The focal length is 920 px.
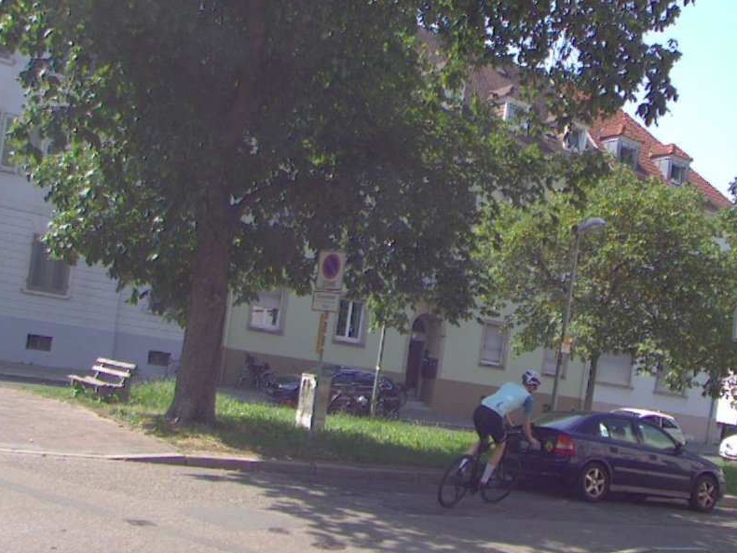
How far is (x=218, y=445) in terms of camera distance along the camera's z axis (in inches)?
524

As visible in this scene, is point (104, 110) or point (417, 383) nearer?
point (104, 110)

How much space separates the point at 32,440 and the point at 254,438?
3.54m

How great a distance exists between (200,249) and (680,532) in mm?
8249

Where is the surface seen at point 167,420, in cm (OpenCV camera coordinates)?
(-322, 223, 1477)

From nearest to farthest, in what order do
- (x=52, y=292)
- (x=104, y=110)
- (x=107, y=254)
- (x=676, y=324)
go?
(x=104, y=110)
(x=107, y=254)
(x=676, y=324)
(x=52, y=292)

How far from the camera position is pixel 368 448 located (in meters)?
15.4

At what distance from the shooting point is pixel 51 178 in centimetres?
1579

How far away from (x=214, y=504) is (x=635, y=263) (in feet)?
51.9

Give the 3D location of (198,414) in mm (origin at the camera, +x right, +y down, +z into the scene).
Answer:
(-2732, 2149, 14777)

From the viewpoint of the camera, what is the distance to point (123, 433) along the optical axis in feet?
44.6

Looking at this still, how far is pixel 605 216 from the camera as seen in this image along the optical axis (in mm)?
21117

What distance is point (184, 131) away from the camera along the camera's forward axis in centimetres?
1167

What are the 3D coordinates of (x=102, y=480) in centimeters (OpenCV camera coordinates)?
(-283, 210, 977)

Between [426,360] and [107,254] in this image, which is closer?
[107,254]

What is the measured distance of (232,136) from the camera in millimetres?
13754

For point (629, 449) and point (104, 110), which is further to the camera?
point (629, 449)

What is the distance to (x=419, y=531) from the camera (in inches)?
347

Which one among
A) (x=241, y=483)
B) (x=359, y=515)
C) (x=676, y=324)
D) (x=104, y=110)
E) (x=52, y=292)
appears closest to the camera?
(x=359, y=515)

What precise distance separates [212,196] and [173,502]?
16.6 feet

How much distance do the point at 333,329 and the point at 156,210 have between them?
21.0 m

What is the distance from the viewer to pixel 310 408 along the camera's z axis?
1747 centimetres

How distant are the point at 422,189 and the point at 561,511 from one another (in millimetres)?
5433
